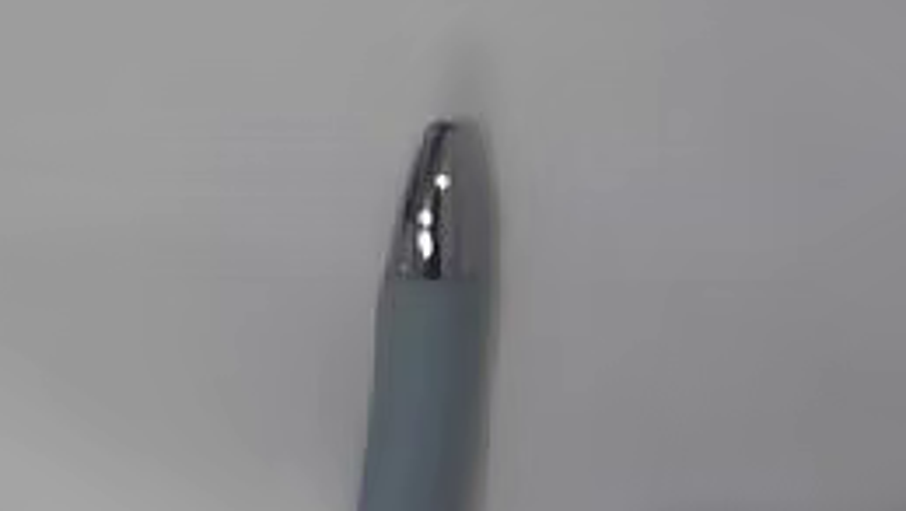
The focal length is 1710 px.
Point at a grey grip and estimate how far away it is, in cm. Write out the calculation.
Pixel: (425, 425)
Opposite edges: (370, 434), (477, 445)
Apparent span = sqrt((477 - 370)**2 + (445 - 434)**2) = 108 px
Real span ~ 1.2 cm
Depth = focal length * real span / apparent span = 1710 * 1.2 / 108 = 19.0 cm
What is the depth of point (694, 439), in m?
0.193
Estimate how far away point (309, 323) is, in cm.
20.1
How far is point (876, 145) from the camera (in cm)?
17.8
